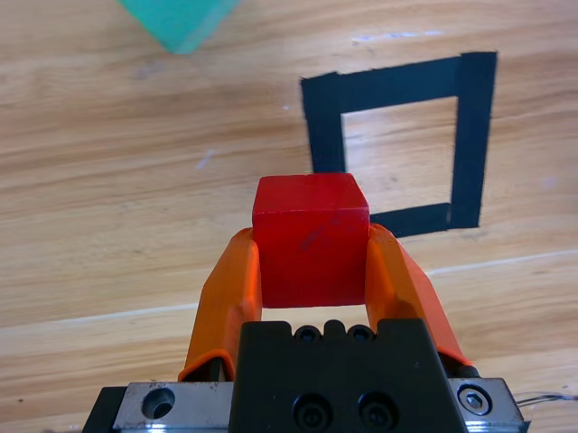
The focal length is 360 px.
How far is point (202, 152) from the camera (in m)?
0.197
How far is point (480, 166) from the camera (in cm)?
20.7
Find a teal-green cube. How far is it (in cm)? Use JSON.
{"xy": [181, 23], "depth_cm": 13.5}
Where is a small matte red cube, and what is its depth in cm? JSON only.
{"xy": [310, 216], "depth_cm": 12.2}
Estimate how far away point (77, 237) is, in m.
0.216
